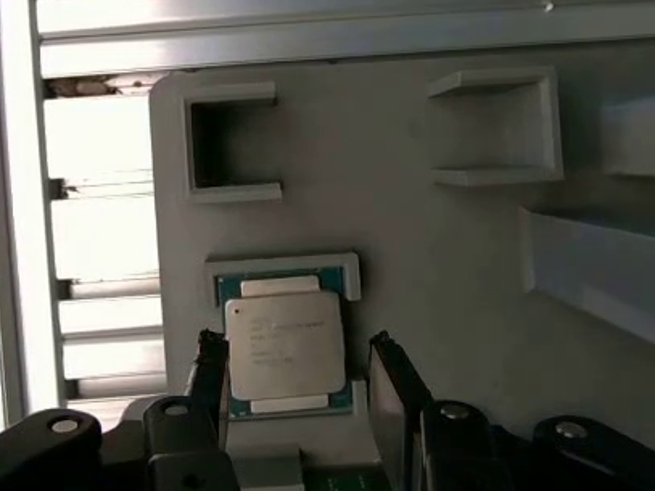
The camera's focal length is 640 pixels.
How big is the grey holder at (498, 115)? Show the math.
Actual span ≈ 3.8 cm
Edge pixels: (490, 70), (498, 184)
Apparent span = √((498 − 490)² + (184 − 70)²) = 114 px
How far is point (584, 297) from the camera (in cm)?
20.7
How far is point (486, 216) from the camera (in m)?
0.25
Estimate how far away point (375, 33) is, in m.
0.25
